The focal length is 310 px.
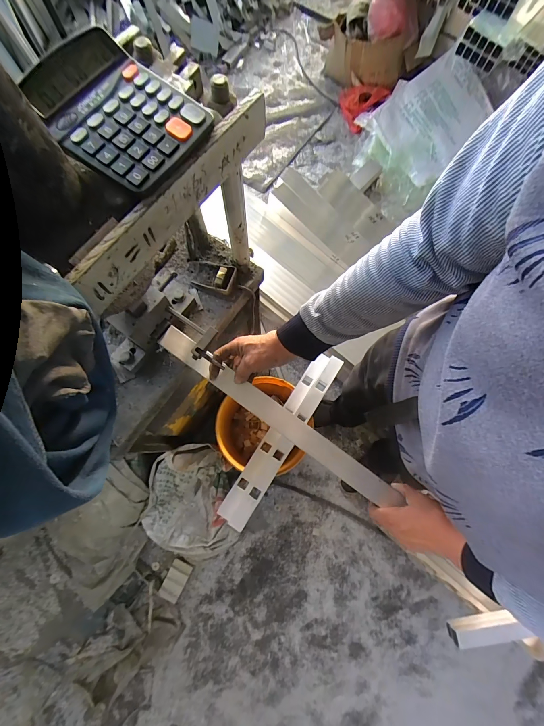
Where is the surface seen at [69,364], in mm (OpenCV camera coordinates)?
(-167, 1, 252)

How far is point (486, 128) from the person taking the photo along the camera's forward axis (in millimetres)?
254

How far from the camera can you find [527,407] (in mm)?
196

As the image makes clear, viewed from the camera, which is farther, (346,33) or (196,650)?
(346,33)

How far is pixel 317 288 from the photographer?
51.34 inches

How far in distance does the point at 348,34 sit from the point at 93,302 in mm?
2137

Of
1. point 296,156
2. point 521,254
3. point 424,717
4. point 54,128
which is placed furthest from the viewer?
point 296,156

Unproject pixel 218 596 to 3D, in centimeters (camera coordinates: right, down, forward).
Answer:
(-19.0, 82.8, 108.5)

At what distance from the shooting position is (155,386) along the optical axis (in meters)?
0.564

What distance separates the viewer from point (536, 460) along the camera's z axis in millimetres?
194

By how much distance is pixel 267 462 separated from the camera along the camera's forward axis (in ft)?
2.709

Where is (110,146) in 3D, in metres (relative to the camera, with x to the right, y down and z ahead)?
(-0.147, -0.198, 0.279)

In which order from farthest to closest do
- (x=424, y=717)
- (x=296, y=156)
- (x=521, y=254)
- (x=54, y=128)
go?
(x=296, y=156), (x=424, y=717), (x=54, y=128), (x=521, y=254)

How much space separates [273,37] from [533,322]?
2568mm

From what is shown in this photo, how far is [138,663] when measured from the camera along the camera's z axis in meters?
1.003

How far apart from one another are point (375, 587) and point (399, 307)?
1.141 m

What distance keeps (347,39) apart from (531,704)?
284.0cm

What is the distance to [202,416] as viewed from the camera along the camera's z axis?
3.812ft

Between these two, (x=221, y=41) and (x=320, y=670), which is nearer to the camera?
(x=320, y=670)

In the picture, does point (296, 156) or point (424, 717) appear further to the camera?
point (296, 156)

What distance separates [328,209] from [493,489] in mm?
1450

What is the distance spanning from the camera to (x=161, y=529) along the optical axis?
951 millimetres

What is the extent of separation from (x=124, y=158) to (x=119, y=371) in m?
0.377
